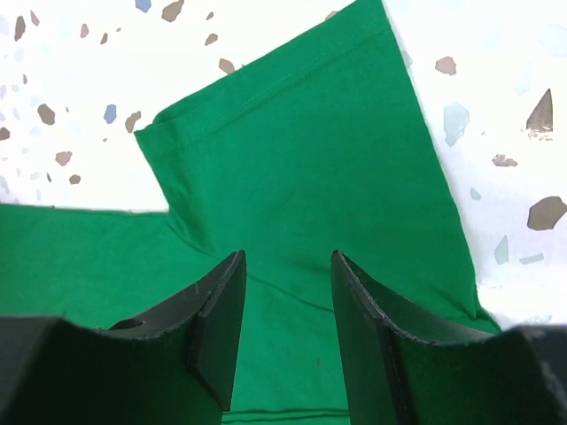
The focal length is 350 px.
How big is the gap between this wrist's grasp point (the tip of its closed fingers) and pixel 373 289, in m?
0.056

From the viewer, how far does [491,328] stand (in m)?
0.184

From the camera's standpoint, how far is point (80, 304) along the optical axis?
0.306 m

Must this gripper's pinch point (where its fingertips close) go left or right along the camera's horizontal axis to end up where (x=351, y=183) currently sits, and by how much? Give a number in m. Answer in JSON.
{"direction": "right", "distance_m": 0.037}

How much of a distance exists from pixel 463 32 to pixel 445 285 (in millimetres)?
131

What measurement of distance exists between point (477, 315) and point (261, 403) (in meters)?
0.161

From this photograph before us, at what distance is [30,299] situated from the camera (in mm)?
331

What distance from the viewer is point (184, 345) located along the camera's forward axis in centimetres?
6.5

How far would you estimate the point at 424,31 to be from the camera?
0.176 meters

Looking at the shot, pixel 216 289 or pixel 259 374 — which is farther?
pixel 259 374

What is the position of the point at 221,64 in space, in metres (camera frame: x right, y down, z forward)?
(-0.043, -0.097, 0.219)

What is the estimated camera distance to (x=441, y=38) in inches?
6.85

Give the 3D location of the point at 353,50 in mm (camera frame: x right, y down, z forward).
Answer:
(35, -92, 189)

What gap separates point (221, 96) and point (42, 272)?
0.803 ft

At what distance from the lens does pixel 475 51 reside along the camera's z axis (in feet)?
0.557

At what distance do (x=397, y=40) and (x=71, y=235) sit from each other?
29.0cm

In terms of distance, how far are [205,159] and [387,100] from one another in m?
0.121

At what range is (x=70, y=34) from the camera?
0.259 metres

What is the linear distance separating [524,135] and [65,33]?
1.036 feet

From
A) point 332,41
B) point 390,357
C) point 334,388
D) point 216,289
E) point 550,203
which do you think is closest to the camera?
point 390,357

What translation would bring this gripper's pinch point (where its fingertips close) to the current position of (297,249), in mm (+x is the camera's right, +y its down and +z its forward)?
(6, 2, 72)

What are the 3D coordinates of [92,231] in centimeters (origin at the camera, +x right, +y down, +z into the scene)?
(-16.3, 1.1, 28.5)

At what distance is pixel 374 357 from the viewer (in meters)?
0.073

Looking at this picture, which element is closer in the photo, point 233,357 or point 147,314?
point 147,314

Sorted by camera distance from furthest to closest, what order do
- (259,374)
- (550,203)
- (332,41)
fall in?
1. (259,374)
2. (332,41)
3. (550,203)

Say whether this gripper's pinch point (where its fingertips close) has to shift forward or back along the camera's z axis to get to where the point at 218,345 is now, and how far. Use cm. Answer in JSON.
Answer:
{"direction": "back", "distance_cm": 5.6}

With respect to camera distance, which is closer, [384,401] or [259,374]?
[384,401]
